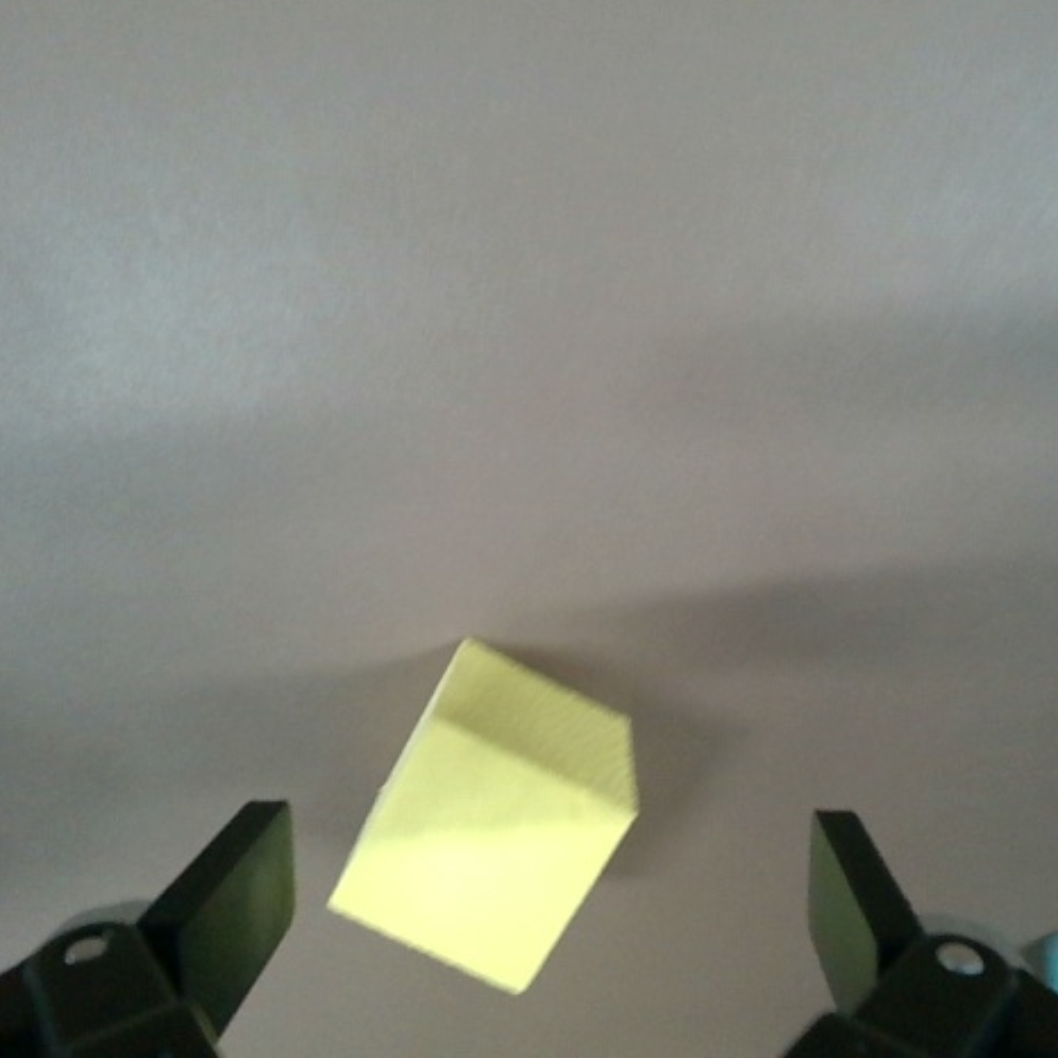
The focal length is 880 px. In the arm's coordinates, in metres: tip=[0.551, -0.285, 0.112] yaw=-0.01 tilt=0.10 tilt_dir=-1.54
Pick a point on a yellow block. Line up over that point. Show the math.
Yellow block: at (502, 809)
Going straight down, the gripper lands at: (574, 650)
Error right in the image ≈ -0.018 m
Error up in the image ≈ -0.023 m
Image right, in the arm's axes = (cos(yaw), sin(yaw)) = (cos(-0.01), sin(-0.01)) = (1.000, -0.010)
Image up, in the arm's axes = (-sin(yaw), cos(yaw)) = (0.010, 1.000)
Move = error right · image right + error up · image up = -0.018 · (1.000, -0.010) + (-0.023) · (0.010, 1.000) = (-0.018, -0.023) m
Target = tip + move = (0.551, -0.285) + (-0.018, -0.023) = (0.533, -0.308) m
Length of the move = √((-0.018)² + (-0.023)²) = 0.029 m
Lined up already (within 0.02 m)? 0.029 ≥ 0.02, so no
